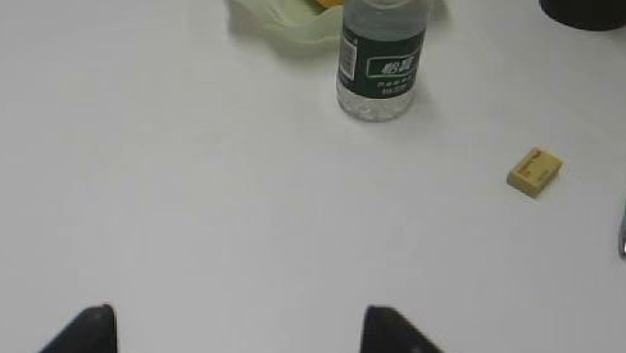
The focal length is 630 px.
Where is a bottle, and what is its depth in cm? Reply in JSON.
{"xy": [389, 0], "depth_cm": 41.2}
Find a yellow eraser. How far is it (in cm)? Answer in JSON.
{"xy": [539, 166], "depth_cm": 43.0}
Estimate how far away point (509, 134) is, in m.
0.466
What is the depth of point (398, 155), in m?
0.461
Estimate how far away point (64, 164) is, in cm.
48.3
